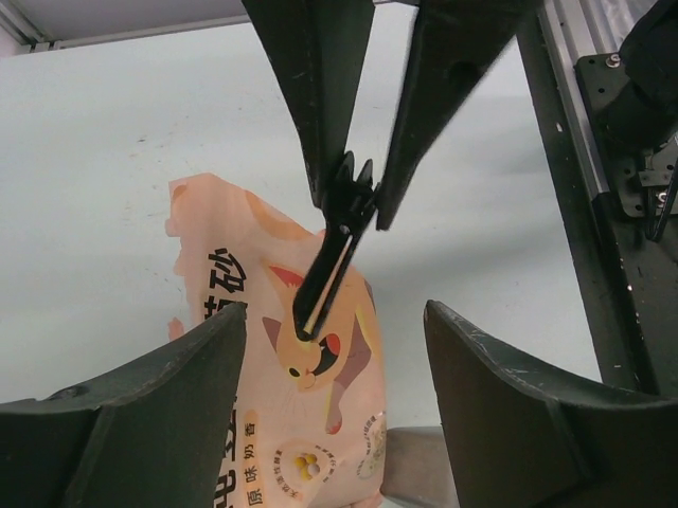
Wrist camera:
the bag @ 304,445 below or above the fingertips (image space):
Below.
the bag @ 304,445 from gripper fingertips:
155 mm.
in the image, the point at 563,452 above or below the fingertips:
Below.
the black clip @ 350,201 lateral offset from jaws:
Right by 5 mm.
